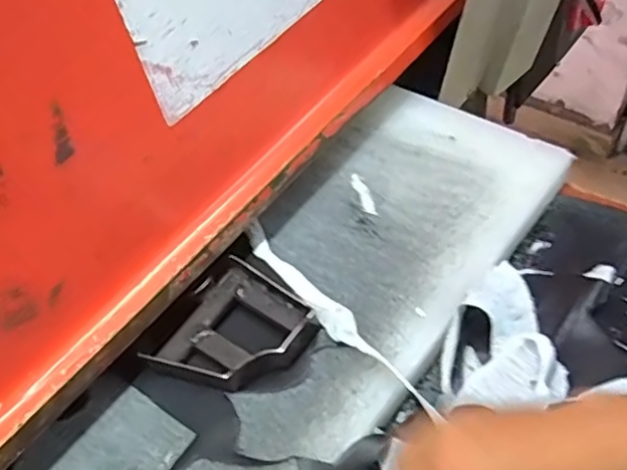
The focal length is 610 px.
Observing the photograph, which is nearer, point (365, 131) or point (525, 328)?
point (525, 328)

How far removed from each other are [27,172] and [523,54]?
2.200 feet

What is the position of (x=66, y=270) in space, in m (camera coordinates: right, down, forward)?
(-0.176, 0.025, 0.437)

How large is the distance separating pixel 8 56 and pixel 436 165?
16.44 inches

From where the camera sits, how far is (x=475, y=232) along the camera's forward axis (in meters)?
0.570

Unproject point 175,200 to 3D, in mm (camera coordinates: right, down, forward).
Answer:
(-138, -35, 610)

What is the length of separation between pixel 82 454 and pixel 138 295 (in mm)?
132

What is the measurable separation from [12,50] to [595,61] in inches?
72.93

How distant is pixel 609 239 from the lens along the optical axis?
0.574 metres

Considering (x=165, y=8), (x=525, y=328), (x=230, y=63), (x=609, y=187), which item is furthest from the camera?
(x=609, y=187)

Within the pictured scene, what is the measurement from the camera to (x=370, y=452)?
18.17 inches

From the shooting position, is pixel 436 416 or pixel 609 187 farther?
pixel 609 187

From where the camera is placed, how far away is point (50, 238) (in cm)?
41.1

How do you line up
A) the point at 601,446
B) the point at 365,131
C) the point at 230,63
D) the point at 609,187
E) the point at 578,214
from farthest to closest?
the point at 609,187 → the point at 365,131 → the point at 578,214 → the point at 230,63 → the point at 601,446

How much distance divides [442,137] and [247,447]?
375 mm

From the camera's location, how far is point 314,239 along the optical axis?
59.1cm

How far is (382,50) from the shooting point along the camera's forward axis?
63.0 cm

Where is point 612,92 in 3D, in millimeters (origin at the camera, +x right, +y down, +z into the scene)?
(908, -432, 1857)

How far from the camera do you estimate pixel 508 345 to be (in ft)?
1.708

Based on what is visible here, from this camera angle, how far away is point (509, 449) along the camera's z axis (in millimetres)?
310

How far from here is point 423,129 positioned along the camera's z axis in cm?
66.5

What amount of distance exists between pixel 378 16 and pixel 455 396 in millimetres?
391

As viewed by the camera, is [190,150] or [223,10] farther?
[190,150]
